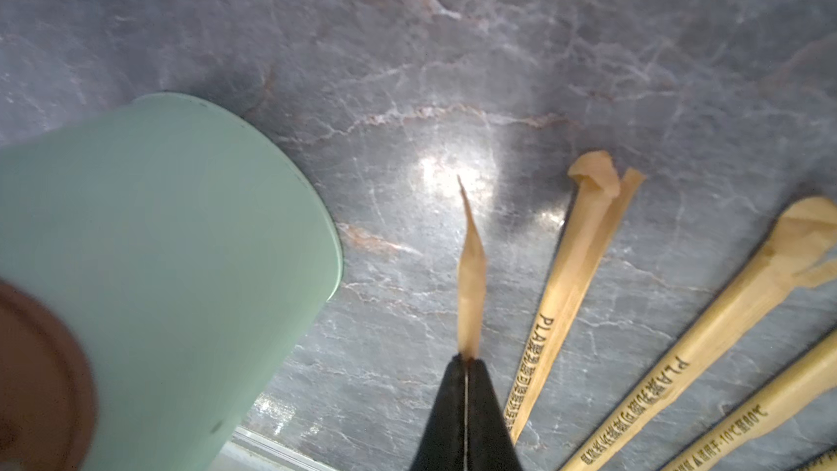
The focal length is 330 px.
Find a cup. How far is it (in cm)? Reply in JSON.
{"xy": [156, 240], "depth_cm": 8.3}
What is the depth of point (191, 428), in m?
0.084
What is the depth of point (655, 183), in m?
0.087
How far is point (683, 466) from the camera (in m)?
0.146
